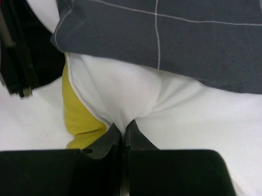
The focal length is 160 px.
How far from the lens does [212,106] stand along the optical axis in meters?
0.230

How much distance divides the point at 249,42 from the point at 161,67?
131 mm

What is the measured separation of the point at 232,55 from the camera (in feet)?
0.687

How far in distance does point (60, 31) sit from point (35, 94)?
154 mm

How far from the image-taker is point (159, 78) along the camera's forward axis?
0.196 metres

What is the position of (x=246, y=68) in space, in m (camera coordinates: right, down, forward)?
(0.150, -0.040, 0.209)

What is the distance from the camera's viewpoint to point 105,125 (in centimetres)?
15.6

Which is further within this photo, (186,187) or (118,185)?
(118,185)

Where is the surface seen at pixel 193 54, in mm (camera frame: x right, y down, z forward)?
(76, -55, 200)

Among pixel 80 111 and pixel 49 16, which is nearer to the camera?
pixel 80 111

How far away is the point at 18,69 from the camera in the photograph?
14.0 centimetres

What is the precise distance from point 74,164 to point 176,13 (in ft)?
0.731

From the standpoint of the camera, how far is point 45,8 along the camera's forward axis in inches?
11.06

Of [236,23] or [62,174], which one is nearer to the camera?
[62,174]

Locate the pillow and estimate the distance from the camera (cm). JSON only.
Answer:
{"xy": [123, 93], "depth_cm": 15.5}

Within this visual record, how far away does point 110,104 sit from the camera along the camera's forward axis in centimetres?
15.1

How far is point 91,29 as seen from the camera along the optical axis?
0.166m

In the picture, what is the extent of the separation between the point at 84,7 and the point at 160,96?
0.134 m
